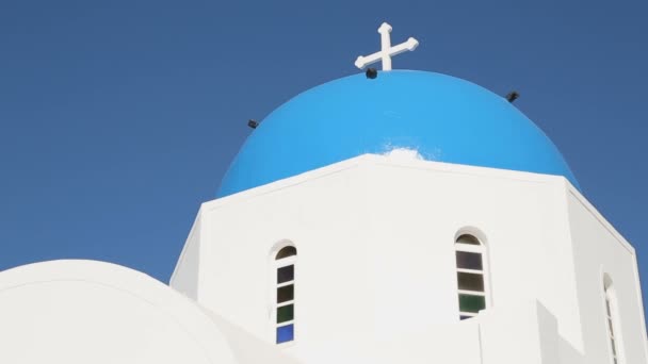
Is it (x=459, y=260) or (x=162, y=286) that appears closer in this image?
(x=162, y=286)

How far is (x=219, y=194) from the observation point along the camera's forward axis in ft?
52.2

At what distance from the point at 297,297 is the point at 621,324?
4.03 metres

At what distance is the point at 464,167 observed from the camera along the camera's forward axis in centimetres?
1399

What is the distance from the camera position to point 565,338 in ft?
43.4

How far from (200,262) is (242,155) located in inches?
71.5

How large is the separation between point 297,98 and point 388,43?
164 cm

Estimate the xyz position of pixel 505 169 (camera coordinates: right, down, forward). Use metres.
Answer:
(2.13, -0.14, 14.30)

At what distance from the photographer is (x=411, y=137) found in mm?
14523

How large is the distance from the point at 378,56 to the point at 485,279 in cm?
422

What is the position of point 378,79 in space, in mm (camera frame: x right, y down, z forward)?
(702, -1316, 15633)

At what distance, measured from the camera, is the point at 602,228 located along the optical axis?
14875 mm

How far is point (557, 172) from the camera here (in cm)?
1523

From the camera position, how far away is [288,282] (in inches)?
547

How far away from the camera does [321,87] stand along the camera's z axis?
15.9 m

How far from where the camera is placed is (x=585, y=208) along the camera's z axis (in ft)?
47.6

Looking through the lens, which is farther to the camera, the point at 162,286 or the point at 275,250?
the point at 275,250

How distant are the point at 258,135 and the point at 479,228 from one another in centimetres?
349

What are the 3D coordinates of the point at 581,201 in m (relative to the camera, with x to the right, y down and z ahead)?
(3.04, 0.23, 14.42)

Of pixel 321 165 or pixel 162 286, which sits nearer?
pixel 162 286

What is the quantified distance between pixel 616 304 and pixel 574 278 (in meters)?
1.38
